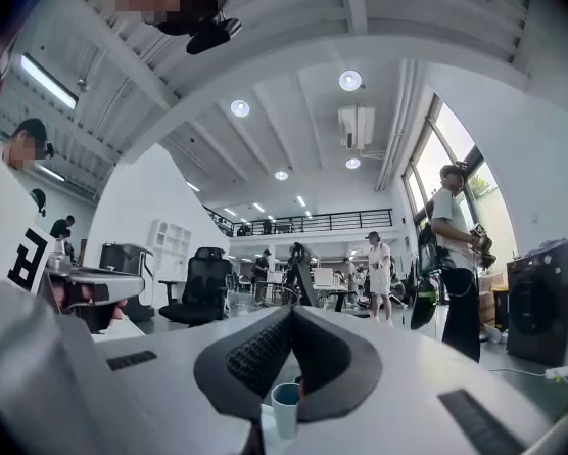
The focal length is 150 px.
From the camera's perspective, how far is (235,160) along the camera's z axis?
22.759ft

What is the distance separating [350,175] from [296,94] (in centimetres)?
412.0

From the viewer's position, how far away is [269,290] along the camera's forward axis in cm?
506.1

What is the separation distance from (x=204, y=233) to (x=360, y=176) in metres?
6.700

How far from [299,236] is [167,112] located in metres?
5.878

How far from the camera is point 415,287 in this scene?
3.356 m

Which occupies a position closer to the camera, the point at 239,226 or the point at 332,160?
the point at 332,160

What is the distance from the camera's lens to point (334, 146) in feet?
18.475

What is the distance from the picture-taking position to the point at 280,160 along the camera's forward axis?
699.7 centimetres

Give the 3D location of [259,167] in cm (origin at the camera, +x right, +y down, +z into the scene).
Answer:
(-121.2, -300.8, 740.6)

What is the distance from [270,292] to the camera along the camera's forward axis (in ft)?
16.699

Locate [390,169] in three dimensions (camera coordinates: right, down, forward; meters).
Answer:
(4.007, -2.221, 4.897)

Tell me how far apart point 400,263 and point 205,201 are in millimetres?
10237

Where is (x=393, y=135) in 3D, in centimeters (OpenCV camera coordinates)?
(327.8, -280.0, 362.8)

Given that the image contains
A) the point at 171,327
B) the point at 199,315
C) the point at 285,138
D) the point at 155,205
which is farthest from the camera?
the point at 285,138

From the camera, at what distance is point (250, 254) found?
24.501ft

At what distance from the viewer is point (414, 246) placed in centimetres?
413.0

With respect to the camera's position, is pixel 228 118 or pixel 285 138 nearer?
pixel 228 118

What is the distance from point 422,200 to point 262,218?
690.1 centimetres

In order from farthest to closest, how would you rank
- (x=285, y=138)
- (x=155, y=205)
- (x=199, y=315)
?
1. (x=285, y=138)
2. (x=155, y=205)
3. (x=199, y=315)

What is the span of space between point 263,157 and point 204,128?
2.814m

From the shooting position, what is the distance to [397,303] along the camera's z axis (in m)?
3.599

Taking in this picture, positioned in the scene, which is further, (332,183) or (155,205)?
(332,183)
